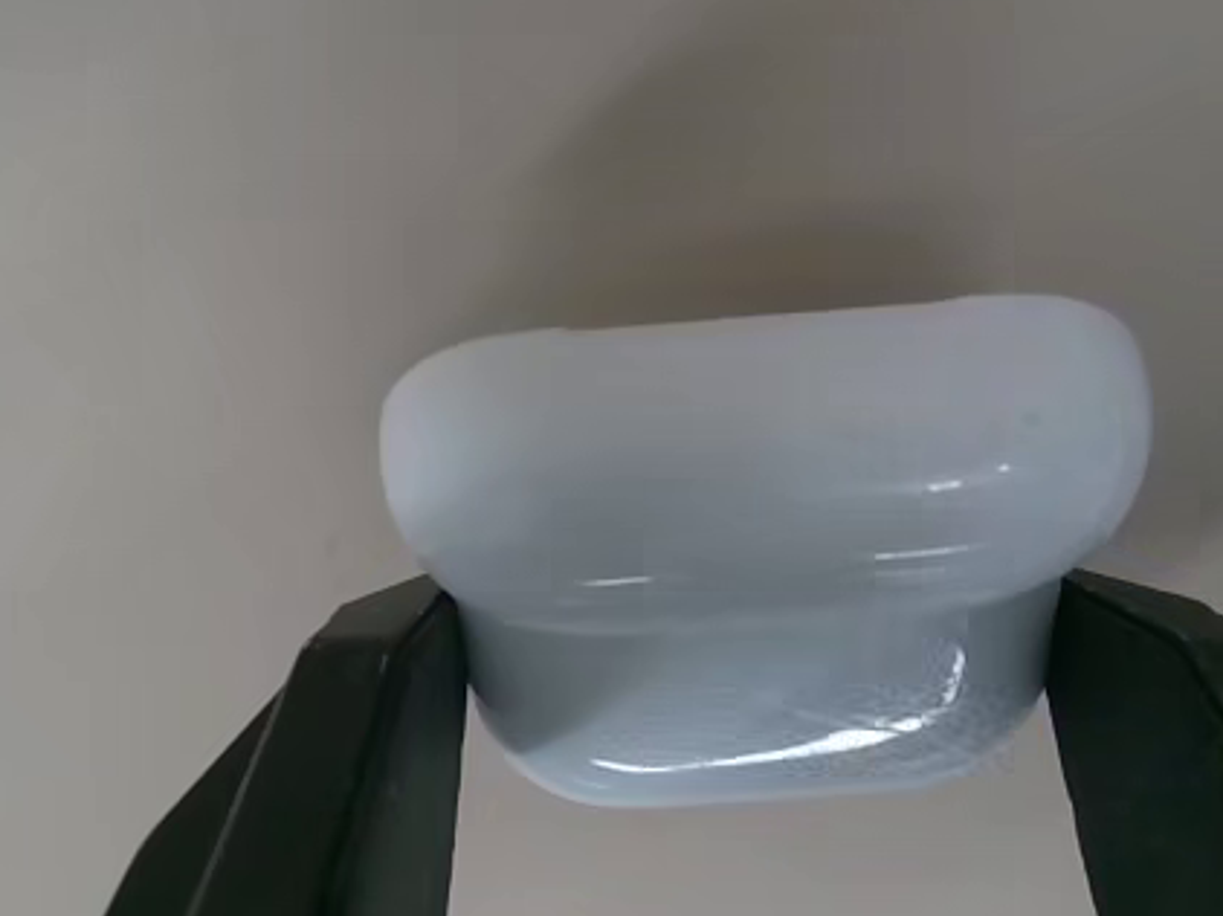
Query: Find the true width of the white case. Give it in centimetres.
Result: 4.9 cm
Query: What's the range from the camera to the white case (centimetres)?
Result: 8.0 cm
